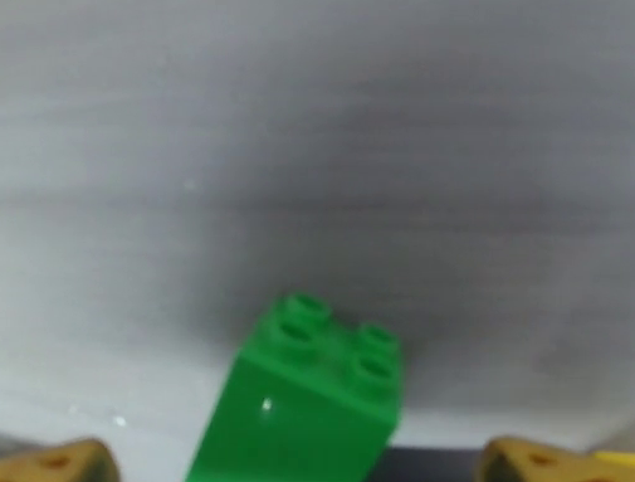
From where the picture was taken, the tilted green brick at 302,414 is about 87 millimetres away.
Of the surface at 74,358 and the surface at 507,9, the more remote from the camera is the surface at 74,358.
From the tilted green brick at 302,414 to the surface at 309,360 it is 10 millimetres.
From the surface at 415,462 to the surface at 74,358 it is 95 millimetres.
